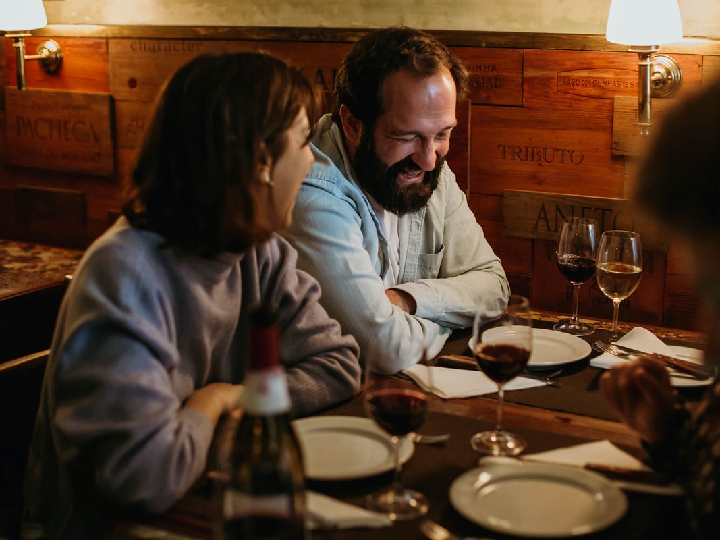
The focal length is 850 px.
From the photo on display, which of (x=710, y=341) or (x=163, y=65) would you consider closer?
(x=710, y=341)

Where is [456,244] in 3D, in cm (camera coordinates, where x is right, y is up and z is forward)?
(28, 8, 247)

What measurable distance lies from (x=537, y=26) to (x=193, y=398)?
1880 millimetres

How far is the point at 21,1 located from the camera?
11.1ft

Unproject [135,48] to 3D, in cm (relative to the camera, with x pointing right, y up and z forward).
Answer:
(-93, 92, 353)

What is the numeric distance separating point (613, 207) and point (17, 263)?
2.16m

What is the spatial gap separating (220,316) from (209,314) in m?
0.04

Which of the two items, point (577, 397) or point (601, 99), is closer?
point (577, 397)

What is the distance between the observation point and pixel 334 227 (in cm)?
207

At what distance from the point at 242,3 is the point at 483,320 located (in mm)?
2198

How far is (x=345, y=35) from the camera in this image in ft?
10.2

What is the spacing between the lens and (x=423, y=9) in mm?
2971

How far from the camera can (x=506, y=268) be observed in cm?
306

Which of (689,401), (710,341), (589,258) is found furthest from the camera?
(589,258)

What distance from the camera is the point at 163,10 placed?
3.45 m

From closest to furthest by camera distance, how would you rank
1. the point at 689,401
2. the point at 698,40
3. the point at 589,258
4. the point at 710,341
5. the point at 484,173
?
the point at 710,341
the point at 689,401
the point at 589,258
the point at 698,40
the point at 484,173

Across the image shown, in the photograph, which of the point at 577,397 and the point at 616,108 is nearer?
the point at 577,397

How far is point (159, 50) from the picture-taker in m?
3.47

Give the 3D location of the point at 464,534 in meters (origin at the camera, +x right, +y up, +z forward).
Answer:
(0.14, -0.35, 1.13)

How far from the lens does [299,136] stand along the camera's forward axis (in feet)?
5.24

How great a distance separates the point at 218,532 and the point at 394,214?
4.96 ft

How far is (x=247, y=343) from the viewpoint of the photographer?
1.67m

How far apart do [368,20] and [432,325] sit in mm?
1499
